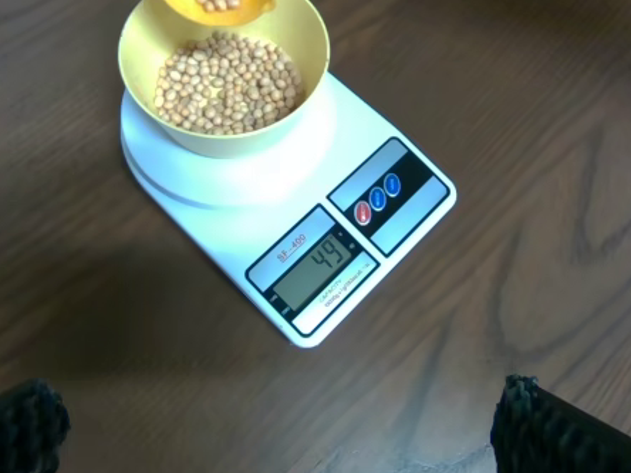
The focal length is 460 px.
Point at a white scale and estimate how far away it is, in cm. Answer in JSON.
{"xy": [306, 213], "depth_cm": 29.3}
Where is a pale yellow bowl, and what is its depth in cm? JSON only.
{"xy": [158, 31], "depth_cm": 28.4}
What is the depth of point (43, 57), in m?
0.36
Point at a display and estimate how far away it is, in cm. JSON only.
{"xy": [329, 256], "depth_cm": 28.8}
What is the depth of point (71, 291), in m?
0.29
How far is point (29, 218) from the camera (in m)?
0.31
